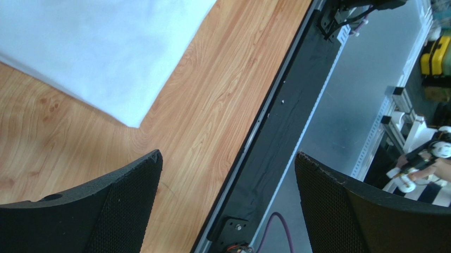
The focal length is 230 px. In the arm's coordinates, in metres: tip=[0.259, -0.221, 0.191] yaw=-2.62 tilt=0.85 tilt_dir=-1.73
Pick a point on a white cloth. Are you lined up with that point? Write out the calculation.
White cloth: pixel (100, 47)
Going straight down, the gripper lands at: (145, 113)
Gap right in the picture ~ -0.044 m
Gap up in the picture ~ 0.078 m
Picture right, in the arm's axes = (cos(yaw), sin(yaw)) = (cos(-2.62), sin(-2.62)) = (-0.867, -0.498)
Picture up, in the arm's axes = (-sin(yaw), cos(yaw)) = (0.498, -0.867)
Move = gap right * picture right + gap up * picture up = -0.044 * (-0.867, -0.498) + 0.078 * (0.498, -0.867) = (0.077, -0.046) m
Goal = tip + move = (0.259, -0.221) + (0.077, -0.046) = (0.336, -0.267) m
Distance to move = sqrt(0.077**2 + (-0.046)**2) = 0.090 m
Lined up (within 0.02 m)? 0.090 >= 0.02, so no
